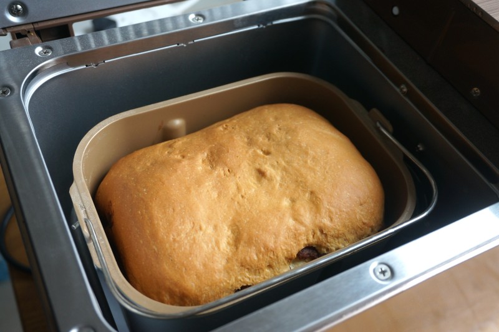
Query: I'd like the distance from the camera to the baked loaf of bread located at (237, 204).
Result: 38.0 centimeters.
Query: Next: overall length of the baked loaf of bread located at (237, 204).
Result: 15.2 centimeters.
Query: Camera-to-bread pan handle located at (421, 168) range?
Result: 38.2 centimeters.
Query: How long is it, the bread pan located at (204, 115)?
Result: 19.7 centimeters.
